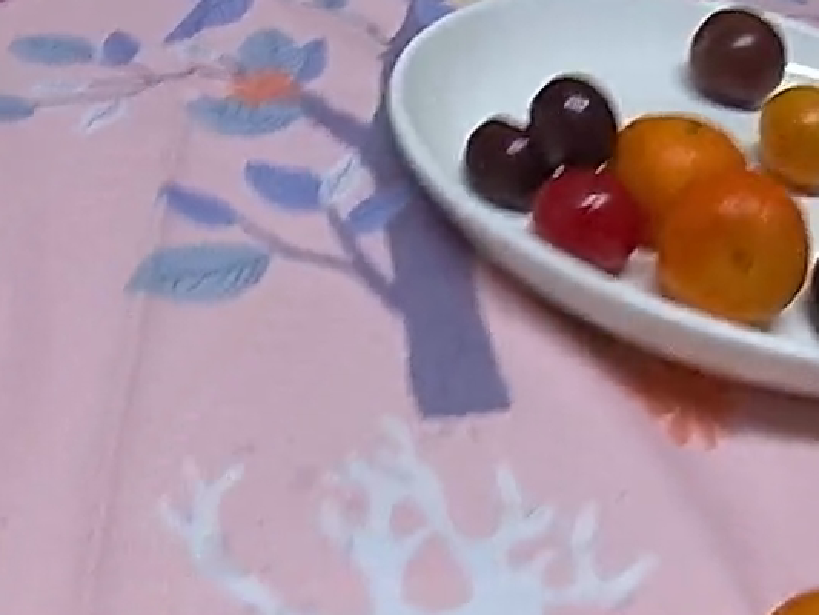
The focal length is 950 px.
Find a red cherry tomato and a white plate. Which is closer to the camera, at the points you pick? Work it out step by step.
Red cherry tomato: at (584, 209), depth ≈ 25.4 cm
White plate: at (490, 57), depth ≈ 33.6 cm
Comparison: 25.4 < 33.6
Closer to the camera: red cherry tomato
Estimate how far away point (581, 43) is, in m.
0.36
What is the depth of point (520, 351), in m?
0.25
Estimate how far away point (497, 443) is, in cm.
22.6
